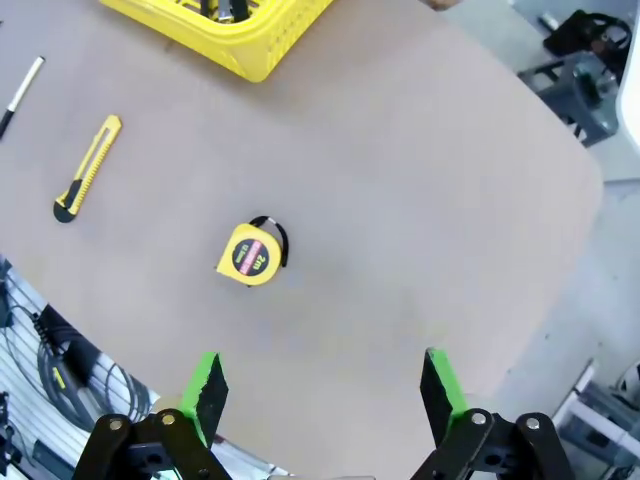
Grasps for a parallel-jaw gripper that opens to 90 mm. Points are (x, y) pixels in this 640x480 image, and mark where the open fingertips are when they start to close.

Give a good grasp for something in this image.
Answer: [[224, 233], [290, 264]]

